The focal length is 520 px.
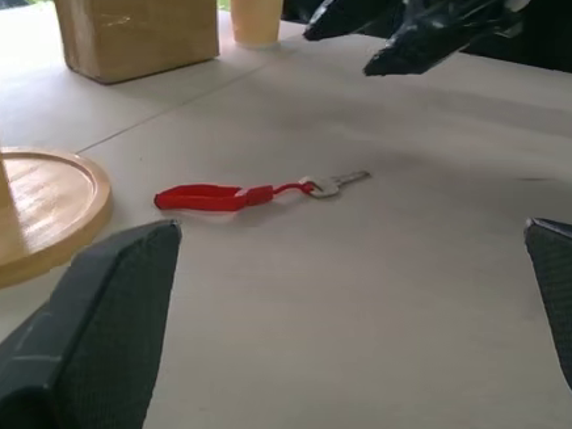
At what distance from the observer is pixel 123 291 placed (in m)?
0.07

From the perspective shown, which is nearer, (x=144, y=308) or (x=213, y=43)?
(x=144, y=308)

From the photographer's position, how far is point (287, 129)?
1.273 ft

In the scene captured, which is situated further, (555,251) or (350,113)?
(350,113)

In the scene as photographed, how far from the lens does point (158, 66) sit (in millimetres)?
493

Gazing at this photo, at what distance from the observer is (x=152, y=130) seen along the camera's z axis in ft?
1.25

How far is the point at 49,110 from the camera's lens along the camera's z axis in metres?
0.41

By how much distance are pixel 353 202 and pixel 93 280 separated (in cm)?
23.9

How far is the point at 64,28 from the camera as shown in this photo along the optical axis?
454mm

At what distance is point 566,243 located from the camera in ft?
0.28

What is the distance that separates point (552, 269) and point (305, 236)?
0.18 m

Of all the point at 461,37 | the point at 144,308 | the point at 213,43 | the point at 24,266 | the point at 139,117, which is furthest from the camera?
the point at 213,43

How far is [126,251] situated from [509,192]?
293 mm

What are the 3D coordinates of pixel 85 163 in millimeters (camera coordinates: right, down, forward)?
(-120, -31, 314)

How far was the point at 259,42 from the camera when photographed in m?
0.60

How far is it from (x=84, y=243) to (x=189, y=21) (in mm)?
311

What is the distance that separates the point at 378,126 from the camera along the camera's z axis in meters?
0.40

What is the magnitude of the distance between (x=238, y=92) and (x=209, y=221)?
0.706 feet

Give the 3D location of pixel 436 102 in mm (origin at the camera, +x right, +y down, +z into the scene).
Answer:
(133, -99, 452)

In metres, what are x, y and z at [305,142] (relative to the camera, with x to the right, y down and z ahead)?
(0.014, -0.051, 0.365)

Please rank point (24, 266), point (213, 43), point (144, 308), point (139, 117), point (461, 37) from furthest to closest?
point (213, 43) → point (139, 117) → point (461, 37) → point (24, 266) → point (144, 308)

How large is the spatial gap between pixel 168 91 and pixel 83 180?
0.18m
